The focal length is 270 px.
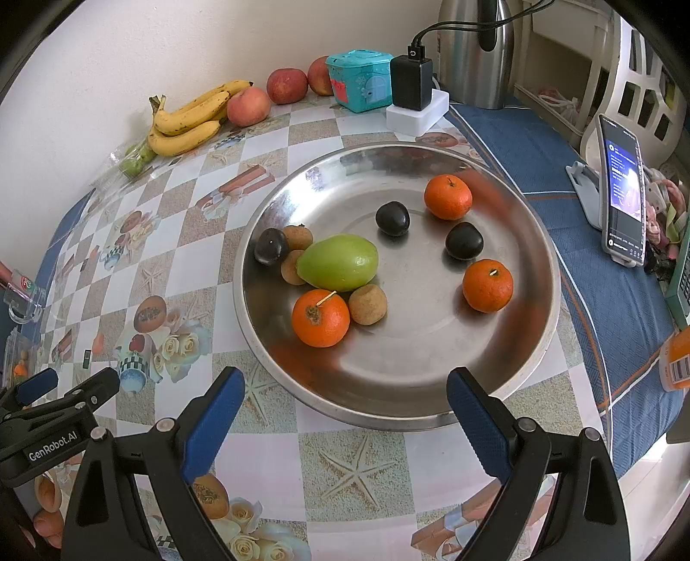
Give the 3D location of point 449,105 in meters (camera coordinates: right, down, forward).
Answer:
(0.162, -0.293, 0.303)

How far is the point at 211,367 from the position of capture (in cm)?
18.1

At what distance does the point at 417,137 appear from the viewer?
10.56 inches

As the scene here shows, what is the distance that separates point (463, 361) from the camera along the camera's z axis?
6.15 inches

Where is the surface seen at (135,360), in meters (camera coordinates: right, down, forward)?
(-0.201, 0.062, 0.191)

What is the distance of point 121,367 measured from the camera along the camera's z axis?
19.0cm

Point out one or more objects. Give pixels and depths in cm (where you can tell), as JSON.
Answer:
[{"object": "round steel plate", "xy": [431, 405], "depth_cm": 13.1}, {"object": "steel kettle", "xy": [478, 47]}, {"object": "green mango", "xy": [338, 261], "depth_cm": 16.4}, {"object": "stand", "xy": [586, 195]}, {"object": "teal box", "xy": [358, 80], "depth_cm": 25.9}, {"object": "charger", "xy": [412, 83], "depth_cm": 21.6}]

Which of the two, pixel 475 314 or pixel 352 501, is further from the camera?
pixel 475 314

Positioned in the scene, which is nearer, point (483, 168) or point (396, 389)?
point (396, 389)

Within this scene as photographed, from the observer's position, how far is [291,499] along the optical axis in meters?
0.131

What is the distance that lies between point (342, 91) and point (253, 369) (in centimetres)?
36.4

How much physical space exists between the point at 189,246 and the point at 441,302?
0.812 feet

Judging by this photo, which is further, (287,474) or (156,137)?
(156,137)

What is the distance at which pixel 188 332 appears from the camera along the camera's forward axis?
0.197 metres

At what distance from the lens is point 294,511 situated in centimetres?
12.7

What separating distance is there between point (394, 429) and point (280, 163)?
0.940 ft

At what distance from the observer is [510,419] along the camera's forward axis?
2.64 inches

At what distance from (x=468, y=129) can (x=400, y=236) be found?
0.711 ft
